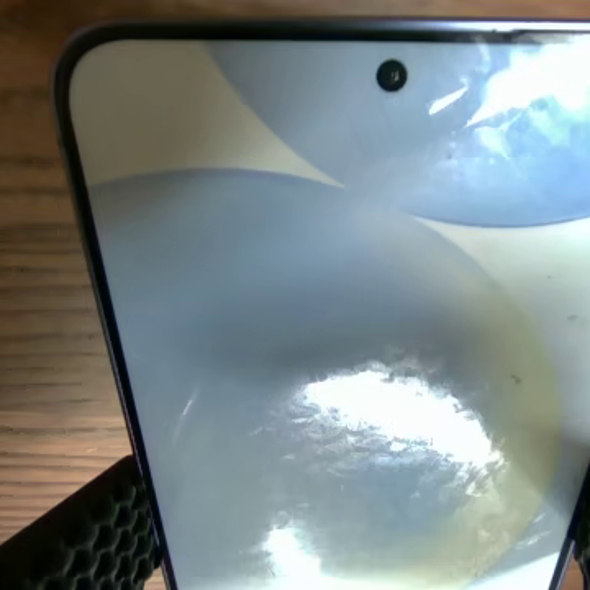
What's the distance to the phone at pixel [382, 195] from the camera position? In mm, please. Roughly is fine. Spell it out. sixty-six millimetres
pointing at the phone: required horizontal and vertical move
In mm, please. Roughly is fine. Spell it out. right by six millimetres / up by fifty-four millimetres
